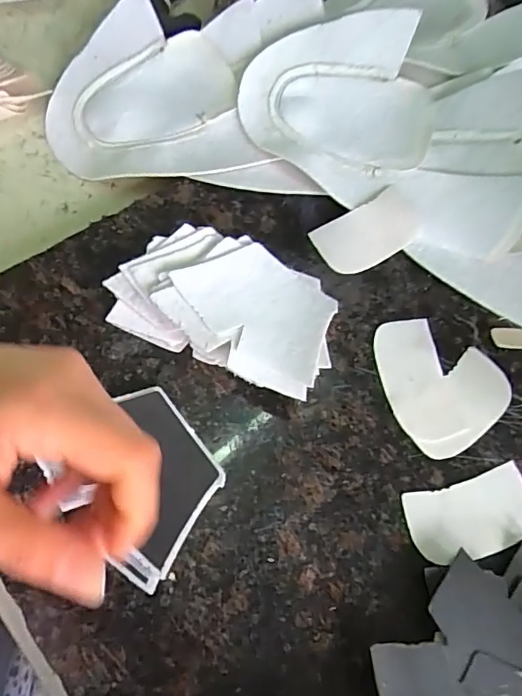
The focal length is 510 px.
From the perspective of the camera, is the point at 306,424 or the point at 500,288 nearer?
the point at 306,424

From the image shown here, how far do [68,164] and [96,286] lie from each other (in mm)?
126

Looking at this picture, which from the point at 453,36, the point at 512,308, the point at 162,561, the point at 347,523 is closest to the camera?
the point at 162,561

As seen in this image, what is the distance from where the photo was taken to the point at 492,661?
0.268 m

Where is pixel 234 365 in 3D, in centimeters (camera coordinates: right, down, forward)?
(-1.6, 1.1, 30.7)

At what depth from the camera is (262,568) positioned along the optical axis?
28.8 centimetres

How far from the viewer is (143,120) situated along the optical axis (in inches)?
15.91

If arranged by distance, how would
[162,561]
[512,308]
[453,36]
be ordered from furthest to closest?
[453,36] → [512,308] → [162,561]

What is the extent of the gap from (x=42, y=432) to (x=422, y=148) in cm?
35.2

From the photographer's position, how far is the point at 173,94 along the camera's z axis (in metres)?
0.409

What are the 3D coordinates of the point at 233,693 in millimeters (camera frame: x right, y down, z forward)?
(-14, 177, 263)

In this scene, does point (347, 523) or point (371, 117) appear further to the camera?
point (371, 117)

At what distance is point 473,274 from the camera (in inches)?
15.02

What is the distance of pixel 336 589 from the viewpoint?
289 millimetres

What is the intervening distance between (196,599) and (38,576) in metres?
0.120

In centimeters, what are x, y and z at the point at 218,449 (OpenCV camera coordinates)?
(-2.5, 6.1, 30.8)

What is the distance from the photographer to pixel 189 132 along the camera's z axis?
0.397m

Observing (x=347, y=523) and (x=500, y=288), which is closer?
(x=347, y=523)

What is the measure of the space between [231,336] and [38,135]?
0.810 ft

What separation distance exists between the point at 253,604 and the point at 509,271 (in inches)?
11.48

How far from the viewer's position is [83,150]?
40.2cm

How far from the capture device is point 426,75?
41.5 centimetres

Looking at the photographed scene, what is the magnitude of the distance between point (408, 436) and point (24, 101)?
0.376m
